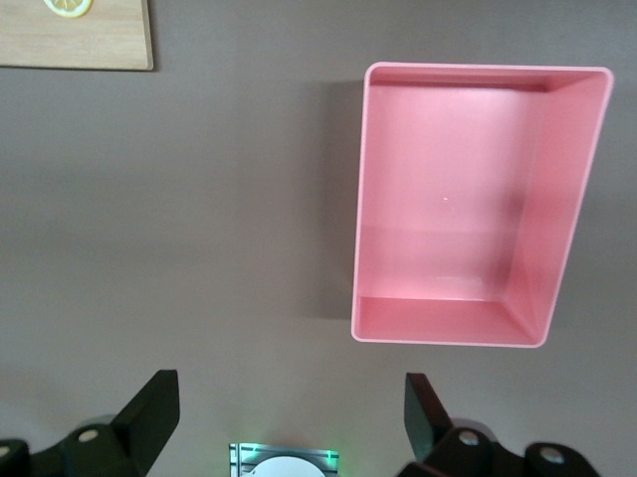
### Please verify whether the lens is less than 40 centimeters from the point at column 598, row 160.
nope

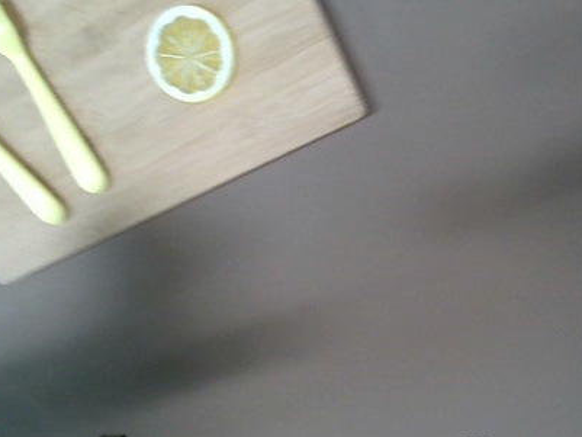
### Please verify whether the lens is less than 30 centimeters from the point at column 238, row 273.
nope

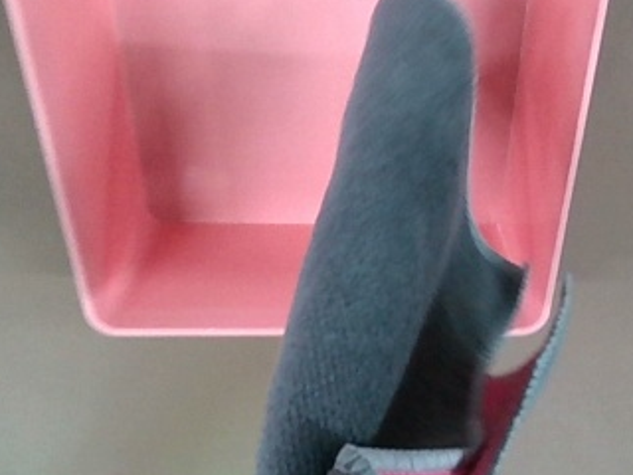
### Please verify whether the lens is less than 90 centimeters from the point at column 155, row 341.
yep

